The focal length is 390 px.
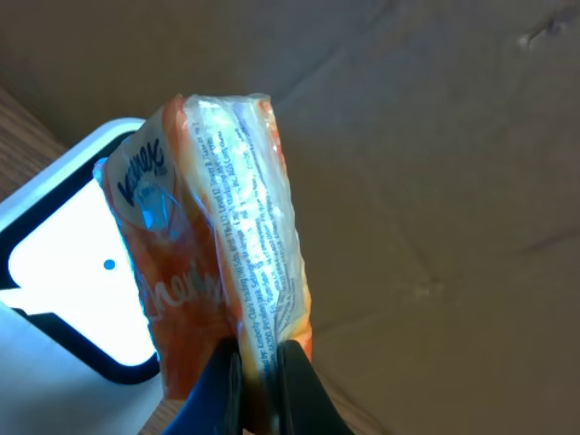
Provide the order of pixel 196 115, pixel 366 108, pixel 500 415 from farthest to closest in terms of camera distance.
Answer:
pixel 500 415, pixel 366 108, pixel 196 115

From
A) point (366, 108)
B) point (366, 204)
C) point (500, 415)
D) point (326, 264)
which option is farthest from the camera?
point (500, 415)

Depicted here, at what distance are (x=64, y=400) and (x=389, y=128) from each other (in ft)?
0.56

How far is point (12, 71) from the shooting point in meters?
0.22

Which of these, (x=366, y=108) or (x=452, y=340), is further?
(x=452, y=340)

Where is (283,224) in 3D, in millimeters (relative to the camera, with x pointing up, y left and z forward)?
(-1, 2, 89)

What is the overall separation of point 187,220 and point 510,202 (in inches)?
6.69

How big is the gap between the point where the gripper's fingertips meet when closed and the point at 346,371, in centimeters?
23.6

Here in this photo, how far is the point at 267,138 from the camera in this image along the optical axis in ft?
0.29

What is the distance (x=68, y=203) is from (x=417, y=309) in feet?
0.68

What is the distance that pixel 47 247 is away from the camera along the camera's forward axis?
0.418ft

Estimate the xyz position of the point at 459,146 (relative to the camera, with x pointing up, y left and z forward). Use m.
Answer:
(0.033, -0.078, 0.185)

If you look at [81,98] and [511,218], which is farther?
[81,98]

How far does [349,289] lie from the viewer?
0.839ft

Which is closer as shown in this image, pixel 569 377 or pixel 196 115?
pixel 196 115

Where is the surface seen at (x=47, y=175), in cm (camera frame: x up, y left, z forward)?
(1.4, 8.4, 13.1)

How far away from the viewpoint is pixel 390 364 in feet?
0.95

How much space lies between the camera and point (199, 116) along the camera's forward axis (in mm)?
78

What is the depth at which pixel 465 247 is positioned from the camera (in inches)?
8.47

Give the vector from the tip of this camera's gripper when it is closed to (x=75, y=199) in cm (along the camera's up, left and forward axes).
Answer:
(4.1, 7.2, 4.1)

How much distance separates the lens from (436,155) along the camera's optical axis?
0.19m

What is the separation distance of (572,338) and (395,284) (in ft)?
0.34

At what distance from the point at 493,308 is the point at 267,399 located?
198mm

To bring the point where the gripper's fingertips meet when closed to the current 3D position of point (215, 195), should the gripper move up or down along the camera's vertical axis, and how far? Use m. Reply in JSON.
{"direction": "up", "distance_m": 0.039}

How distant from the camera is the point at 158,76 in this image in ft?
0.67

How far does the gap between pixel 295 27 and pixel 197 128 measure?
11.8 cm

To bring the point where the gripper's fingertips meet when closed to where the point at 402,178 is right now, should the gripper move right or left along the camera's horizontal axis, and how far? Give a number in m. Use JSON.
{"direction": "right", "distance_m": 0.062}
